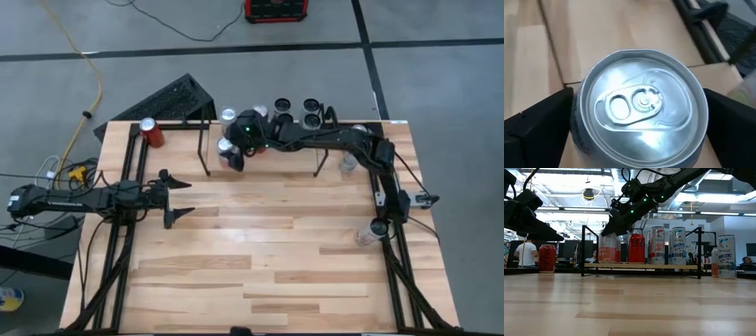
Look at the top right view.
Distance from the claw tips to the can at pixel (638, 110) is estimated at 23 mm.
